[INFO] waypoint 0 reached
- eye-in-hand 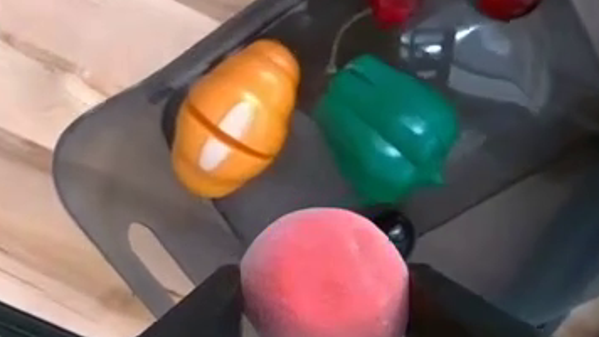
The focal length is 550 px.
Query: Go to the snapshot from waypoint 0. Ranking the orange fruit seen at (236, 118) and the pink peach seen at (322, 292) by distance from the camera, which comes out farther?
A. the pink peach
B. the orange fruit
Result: B
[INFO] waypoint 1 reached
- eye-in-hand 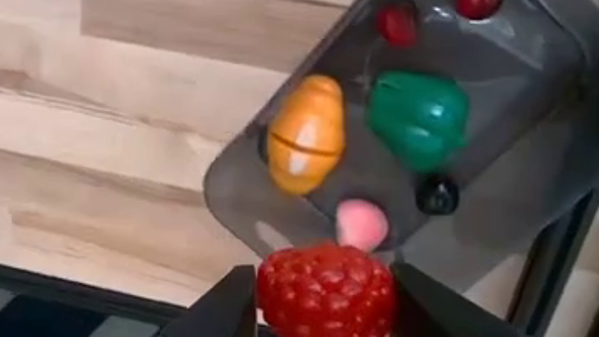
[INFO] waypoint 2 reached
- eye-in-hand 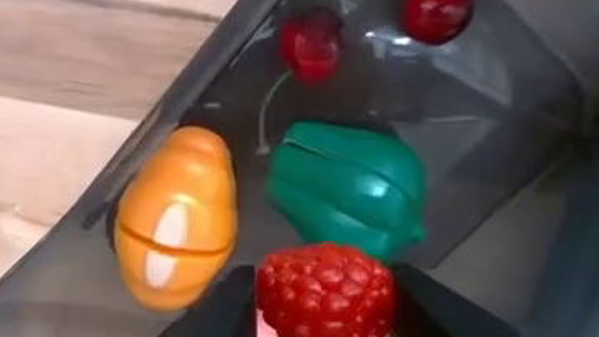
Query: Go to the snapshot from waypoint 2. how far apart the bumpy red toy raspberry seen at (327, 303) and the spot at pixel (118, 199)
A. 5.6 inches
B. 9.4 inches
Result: A
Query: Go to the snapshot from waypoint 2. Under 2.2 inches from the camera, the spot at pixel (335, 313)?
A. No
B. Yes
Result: A
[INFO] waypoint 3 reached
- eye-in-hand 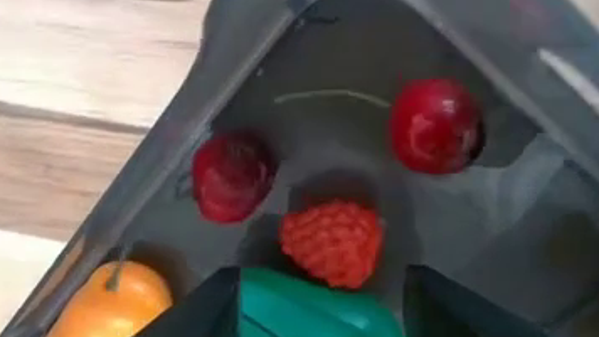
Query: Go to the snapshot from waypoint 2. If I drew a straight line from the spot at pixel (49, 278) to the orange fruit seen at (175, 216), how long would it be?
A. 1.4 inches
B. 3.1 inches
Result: B
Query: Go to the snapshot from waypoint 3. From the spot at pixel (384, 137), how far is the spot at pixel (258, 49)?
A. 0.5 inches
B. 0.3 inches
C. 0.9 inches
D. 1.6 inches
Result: D
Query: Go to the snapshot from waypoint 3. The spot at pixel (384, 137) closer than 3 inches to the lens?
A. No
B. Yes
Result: A
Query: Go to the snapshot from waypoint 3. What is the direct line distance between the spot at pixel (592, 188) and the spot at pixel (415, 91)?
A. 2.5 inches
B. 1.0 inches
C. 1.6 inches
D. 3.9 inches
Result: A
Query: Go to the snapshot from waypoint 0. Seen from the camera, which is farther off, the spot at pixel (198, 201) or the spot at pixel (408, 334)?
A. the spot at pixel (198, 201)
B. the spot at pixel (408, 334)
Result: A
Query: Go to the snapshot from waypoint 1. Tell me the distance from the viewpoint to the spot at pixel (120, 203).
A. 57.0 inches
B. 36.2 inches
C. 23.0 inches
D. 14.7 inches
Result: D
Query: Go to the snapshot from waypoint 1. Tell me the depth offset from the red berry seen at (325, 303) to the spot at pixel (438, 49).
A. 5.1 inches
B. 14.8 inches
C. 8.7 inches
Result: C
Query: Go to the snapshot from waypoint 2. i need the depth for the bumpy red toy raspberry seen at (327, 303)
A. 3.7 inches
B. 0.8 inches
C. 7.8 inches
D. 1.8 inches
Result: A
